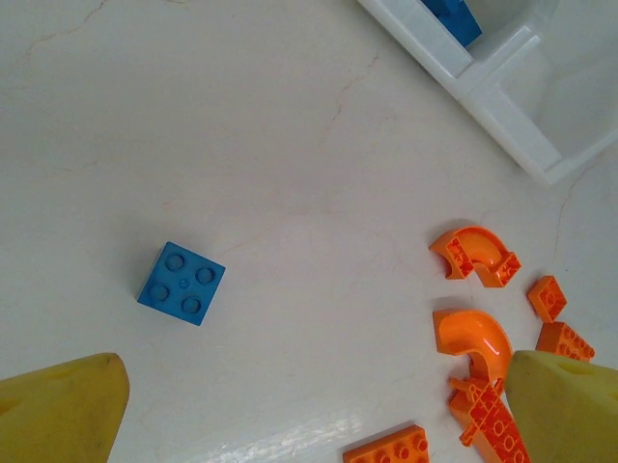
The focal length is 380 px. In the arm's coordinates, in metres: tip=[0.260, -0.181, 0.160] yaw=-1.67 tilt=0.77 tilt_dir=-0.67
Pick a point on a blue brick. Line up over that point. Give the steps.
Blue brick: pixel (182, 283)
Spot straight below the gripper: (199, 331)
Gap right in the image ≈ -0.017 m
Gap up in the image ≈ 0.025 m
Image right, in the arm's axes = (cos(yaw), sin(yaw)) = (cos(-1.67), sin(-1.67)) = (-0.099, -0.995)
Image up, in the arm's axes = (-sin(yaw), cos(yaw)) = (0.995, -0.099)
Move = gap right · image right + gap up · image up = -0.017 · (-0.099, -0.995) + 0.025 · (0.995, -0.099) = (0.027, 0.014) m
Goal = tip + move = (0.260, -0.181) + (0.027, 0.014) = (0.287, -0.167) m
Length of the move = √(0.027² + 0.014²) = 0.030 m
Lined up before moving (within 0.02 m)? 0.030 ≥ 0.02, so no
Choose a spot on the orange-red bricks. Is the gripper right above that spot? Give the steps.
Orange-red bricks: pixel (473, 256)
Spot straight below the gripper: (199, 331)
Gap right in the image ≈ 0.214 m
Gap up in the image ≈ 0.051 m
Image right, in the arm's axes = (cos(yaw), sin(yaw)) = (cos(-1.67), sin(-1.67)) = (-0.099, -0.995)
Image up, in the arm's axes = (-sin(yaw), cos(yaw)) = (0.995, -0.099)
Move = gap right · image right + gap up · image up = 0.214 · (-0.099, -0.995) + 0.051 · (0.995, -0.099) = (0.030, -0.218) m
Goal = tip + move = (0.260, -0.181) + (0.030, -0.218) = (0.290, -0.399) m
Length of the move = √(0.030² + (-0.218)²) = 0.220 m
Lined up (within 0.02 m)? 0.220 ≥ 0.02, so no
